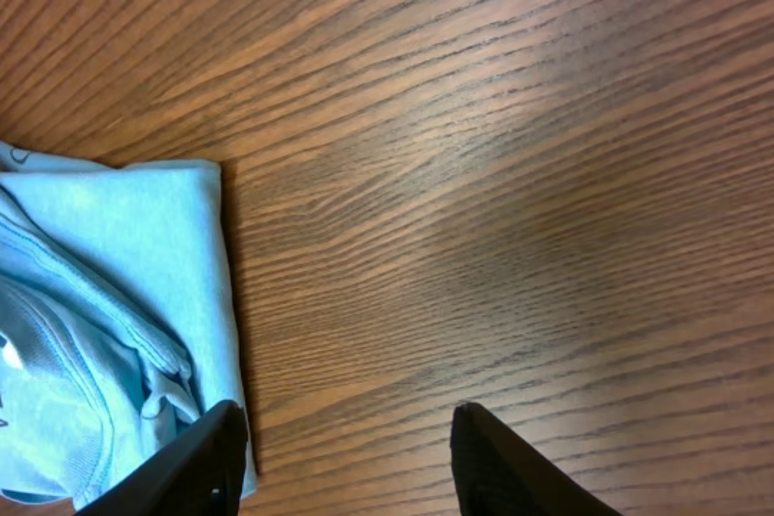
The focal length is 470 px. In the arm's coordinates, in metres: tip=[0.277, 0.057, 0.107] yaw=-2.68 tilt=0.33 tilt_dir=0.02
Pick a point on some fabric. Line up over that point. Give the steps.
Fabric: pixel (59, 258)
Going straight down, the gripper lands at: (428, 264)
Error right in the picture: about -0.169 m
Error up in the picture: about -0.002 m
Picture right, in the arm's axes = (cos(yaw), sin(yaw)) = (cos(-2.68), sin(-2.68)) = (-0.895, -0.445)
Picture up, in the arm's axes = (-sin(yaw), cos(yaw)) = (0.445, -0.895)
Move = error right * picture right + error up * picture up = -0.169 * (-0.895, -0.445) + (-0.002) * (0.445, -0.895) = (0.150, 0.077) m
Target = tip + move = (0.277, 0.057) + (0.150, 0.077) = (0.427, 0.134) m
Length of the move = sqrt(0.150^2 + 0.077^2) = 0.169 m
Already lined up (within 0.02 m)? 0.169 >= 0.02, so no
